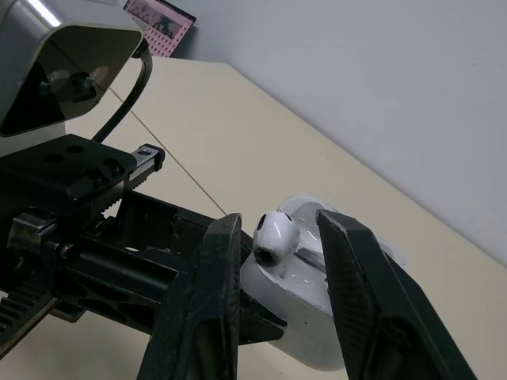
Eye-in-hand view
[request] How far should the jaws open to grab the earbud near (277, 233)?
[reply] around 1.4 cm
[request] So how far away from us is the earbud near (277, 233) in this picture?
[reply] around 9.8 cm
